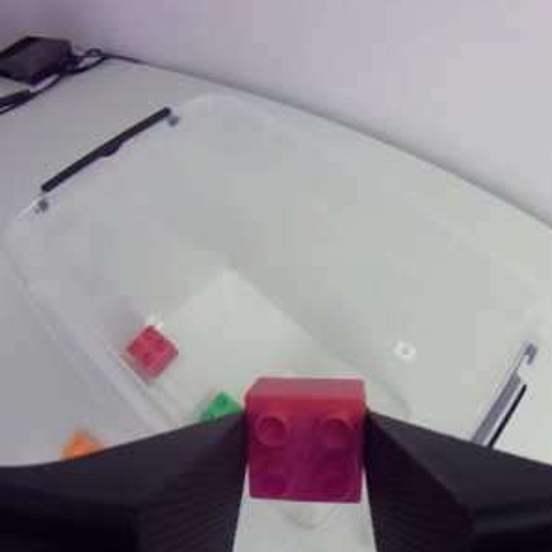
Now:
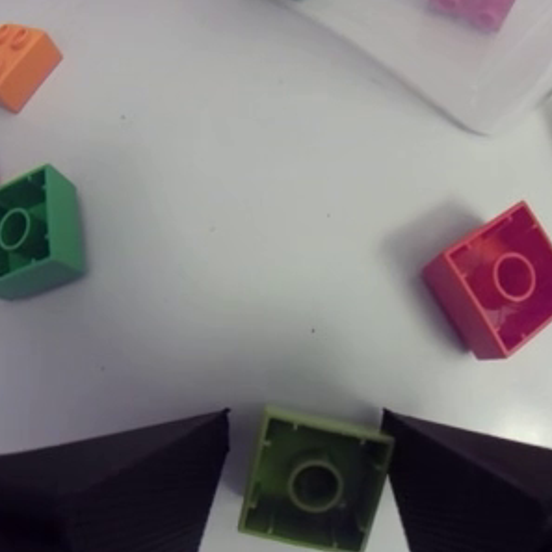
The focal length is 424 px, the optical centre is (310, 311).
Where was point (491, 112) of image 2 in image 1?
[317, 517]
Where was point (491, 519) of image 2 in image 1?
on the gripper
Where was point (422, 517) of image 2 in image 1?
on the gripper
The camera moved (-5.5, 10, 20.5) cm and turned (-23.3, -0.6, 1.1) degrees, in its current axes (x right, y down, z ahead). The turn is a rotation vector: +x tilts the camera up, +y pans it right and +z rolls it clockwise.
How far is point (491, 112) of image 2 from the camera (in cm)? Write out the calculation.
In image 1: (317, 517)
Lens distortion: too large to triangulate
Depth ≈ 13.1 cm
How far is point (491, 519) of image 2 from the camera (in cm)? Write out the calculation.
In image 1: it moves with the camera, so can't triangulate
Depth ≈ 5.9 cm
